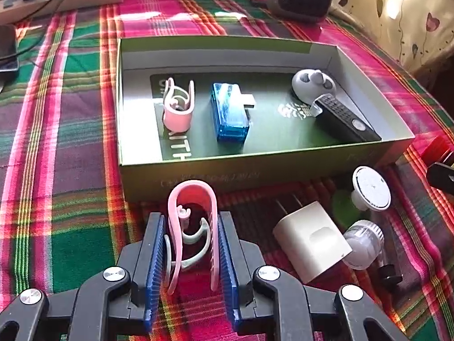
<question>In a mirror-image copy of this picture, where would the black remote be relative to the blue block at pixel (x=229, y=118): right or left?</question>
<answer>Left.</answer>
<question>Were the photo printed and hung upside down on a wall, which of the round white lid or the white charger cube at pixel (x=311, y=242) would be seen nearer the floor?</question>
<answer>The round white lid.</answer>
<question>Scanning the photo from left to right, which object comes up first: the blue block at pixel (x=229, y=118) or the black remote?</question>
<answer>The blue block.</answer>
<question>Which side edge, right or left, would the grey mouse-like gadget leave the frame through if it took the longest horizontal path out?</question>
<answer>Left.</answer>
